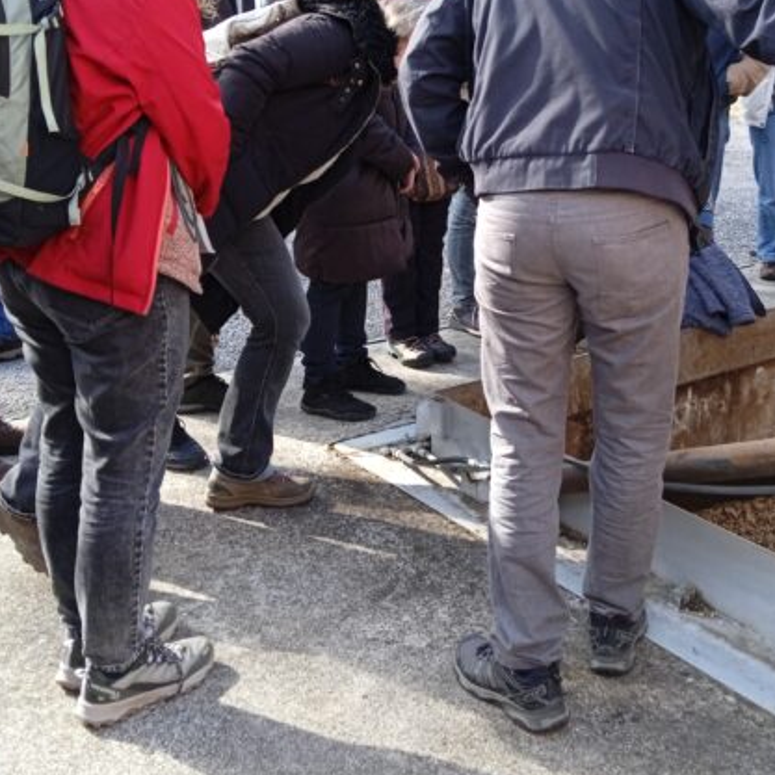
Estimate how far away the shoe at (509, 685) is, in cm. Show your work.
Edge pixels: (453, 664), (567, 709)
Actual size parallel to the image plane ≈ 24.3 cm
Size in pixels = √((567 − 453)² + (709 − 664)²) = 123 px
Focal length ≈ 1150 px
Distance from the camera = focal length × actual size ÷ size in pixels = 1150 × 24.3 ÷ 123 = 227.2 cm
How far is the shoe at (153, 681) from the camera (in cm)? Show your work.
Edge pixels: (76, 707), (214, 650)
Actual size parallel to the image plane ≈ 29.5 cm
Size in pixels = √((214 − 76)² + (707 − 650)²) = 149 px
Distance from the camera = focal length × actual size ÷ size in pixels = 1150 × 29.5 ÷ 149 = 227.7 cm
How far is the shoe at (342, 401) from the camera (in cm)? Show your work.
Edge pixels: (301, 396), (376, 411)
Actual size parallel to the image plane ≈ 24.3 cm
Size in pixels = √((376 − 301)² + (411 − 396)²) = 76 px
Distance from the camera = focal length × actual size ÷ size in pixels = 1150 × 24.3 ÷ 76 = 367.7 cm
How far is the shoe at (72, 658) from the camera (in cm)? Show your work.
Edge pixels: (55, 679), (177, 607)
Actual size parallel to the image plane ≈ 28.2 cm
Size in pixels = √((177 − 55)² + (679 − 607)²) = 142 px
Distance from the camera = focal length × actual size ÷ size in pixels = 1150 × 28.2 ÷ 142 = 228.4 cm
